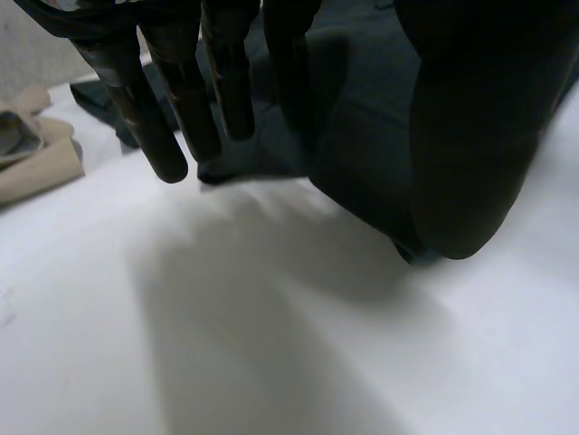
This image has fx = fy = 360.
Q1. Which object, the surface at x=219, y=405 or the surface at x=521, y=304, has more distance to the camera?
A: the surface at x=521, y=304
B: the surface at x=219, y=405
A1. A: the surface at x=521, y=304

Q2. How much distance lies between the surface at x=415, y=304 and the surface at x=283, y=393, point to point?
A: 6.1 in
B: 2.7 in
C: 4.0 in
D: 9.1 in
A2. B: 2.7 in

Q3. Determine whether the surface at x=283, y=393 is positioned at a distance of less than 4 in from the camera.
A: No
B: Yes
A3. A: No

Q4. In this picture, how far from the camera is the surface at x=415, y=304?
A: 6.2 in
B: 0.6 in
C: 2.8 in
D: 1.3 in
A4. A: 6.2 in

